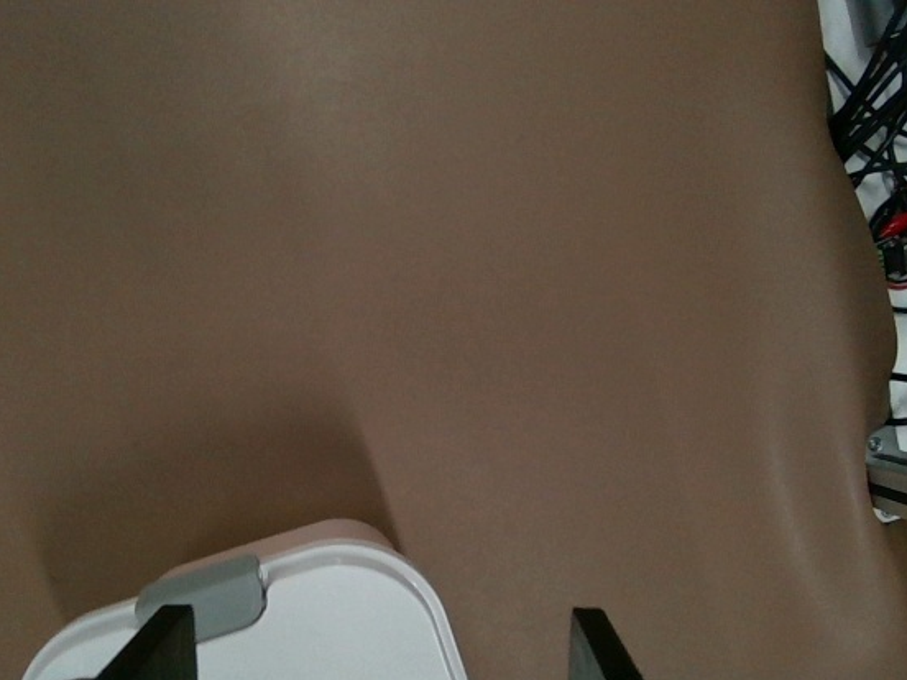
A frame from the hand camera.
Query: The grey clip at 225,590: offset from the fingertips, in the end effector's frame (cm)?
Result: left: 9.1 centimetres, down: 4.9 centimetres, forward: 15.7 centimetres
